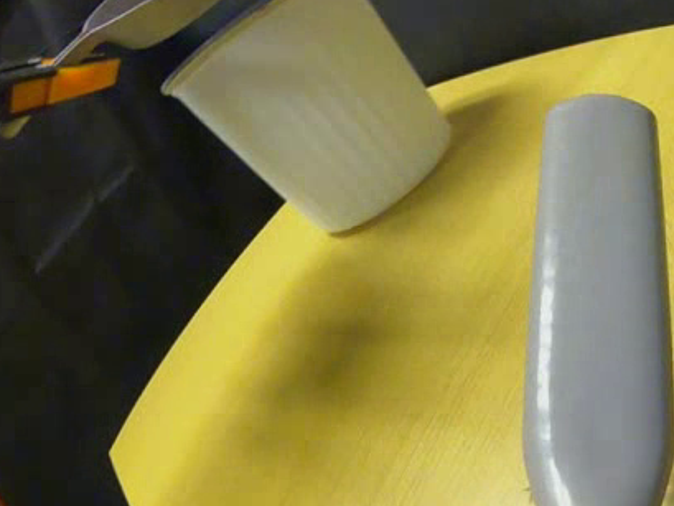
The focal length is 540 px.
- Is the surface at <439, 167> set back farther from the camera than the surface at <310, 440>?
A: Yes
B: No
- A
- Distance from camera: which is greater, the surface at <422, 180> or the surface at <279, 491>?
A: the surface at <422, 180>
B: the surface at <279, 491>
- A
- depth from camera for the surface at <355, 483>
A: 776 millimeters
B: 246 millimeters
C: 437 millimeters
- B
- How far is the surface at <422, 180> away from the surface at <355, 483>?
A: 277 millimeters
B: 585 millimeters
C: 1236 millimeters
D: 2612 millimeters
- A
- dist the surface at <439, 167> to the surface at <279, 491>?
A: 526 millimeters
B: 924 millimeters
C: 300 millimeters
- C
